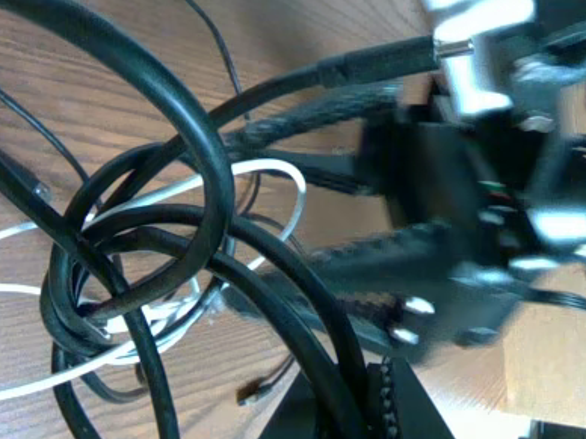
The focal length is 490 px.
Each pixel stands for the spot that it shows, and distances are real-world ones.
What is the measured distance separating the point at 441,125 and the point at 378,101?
33 mm

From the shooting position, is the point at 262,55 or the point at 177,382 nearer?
the point at 177,382

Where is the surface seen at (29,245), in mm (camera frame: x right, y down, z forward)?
(-164, 16, 333)

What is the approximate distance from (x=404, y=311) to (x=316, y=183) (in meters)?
0.09

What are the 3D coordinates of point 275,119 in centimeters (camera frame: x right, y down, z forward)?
(-0.7, -4.2, 20.7)

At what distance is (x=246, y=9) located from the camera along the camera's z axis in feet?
1.57

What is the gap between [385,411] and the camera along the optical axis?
0.243 feet

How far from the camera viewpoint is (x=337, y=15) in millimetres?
590

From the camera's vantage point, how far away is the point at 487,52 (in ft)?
0.41

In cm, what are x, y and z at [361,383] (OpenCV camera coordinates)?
(1.2, 2.8, 8.4)

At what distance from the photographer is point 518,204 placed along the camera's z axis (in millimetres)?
158

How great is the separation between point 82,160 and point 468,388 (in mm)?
745

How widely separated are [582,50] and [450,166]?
0.05m

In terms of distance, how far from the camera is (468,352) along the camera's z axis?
847mm

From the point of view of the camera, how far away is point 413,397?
0.07 m

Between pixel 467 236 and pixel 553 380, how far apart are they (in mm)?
949

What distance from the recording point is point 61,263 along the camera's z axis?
13.1 cm

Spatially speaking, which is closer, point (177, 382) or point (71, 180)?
point (71, 180)

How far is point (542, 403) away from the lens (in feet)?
3.06

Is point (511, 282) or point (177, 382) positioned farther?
point (177, 382)

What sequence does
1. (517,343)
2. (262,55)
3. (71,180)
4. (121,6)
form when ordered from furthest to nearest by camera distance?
(517,343)
(262,55)
(121,6)
(71,180)

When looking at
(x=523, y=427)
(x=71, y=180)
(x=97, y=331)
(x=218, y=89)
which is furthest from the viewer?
(x=523, y=427)

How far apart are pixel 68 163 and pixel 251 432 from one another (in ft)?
0.93
